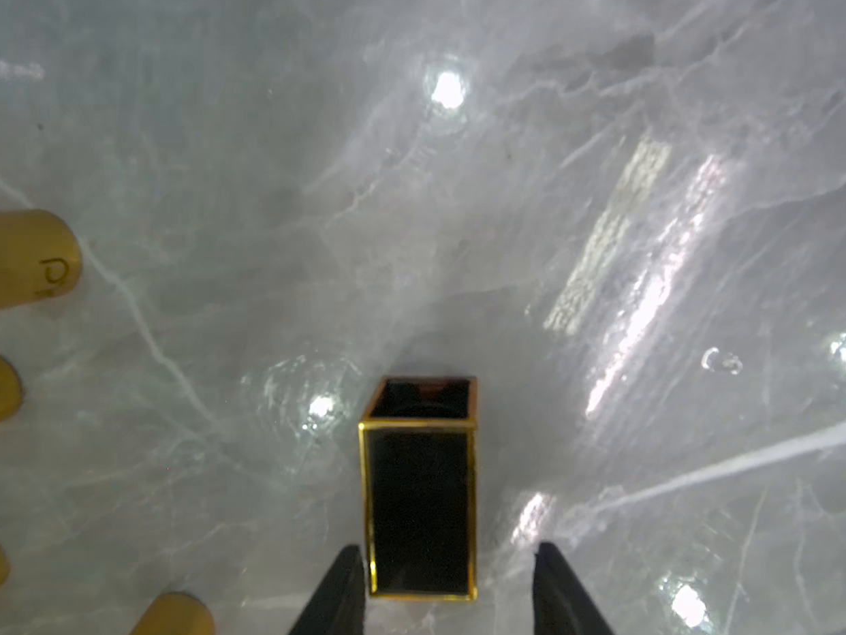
**Camera frame question: should the TCP go up or down to point at the black lipstick cap near [419, 511]?**
up

